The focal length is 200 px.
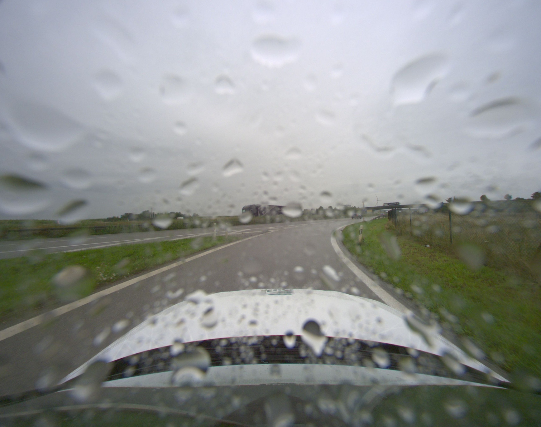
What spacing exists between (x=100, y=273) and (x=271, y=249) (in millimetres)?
5549

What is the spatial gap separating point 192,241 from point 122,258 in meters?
3.24

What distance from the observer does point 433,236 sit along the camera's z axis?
840cm

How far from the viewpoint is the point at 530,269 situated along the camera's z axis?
4.20m

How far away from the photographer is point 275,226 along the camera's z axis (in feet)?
79.4

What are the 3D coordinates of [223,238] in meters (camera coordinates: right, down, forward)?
(-2.93, 1.49, 11.69)

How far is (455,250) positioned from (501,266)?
2045 mm

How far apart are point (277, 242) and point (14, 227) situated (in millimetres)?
19229

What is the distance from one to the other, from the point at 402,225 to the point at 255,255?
31.8ft

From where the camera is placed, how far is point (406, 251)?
7971 mm

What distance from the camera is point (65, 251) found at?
8.77 m

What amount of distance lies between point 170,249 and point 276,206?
4270 centimetres

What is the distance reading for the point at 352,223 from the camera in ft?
88.5

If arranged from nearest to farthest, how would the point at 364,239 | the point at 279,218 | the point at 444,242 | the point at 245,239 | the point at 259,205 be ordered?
the point at 444,242 → the point at 364,239 → the point at 245,239 → the point at 279,218 → the point at 259,205

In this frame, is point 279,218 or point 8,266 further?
point 279,218

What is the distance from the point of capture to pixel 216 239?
11654 millimetres

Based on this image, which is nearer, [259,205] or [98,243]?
[98,243]

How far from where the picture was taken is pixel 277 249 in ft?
28.1

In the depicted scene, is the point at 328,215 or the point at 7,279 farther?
the point at 328,215

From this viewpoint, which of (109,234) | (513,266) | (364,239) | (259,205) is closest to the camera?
(513,266)

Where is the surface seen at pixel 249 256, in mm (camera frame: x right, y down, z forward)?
(-880, 1566, 7289)

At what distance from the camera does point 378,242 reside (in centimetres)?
1029

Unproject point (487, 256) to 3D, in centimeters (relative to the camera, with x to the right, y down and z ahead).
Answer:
(577, 119, 547)
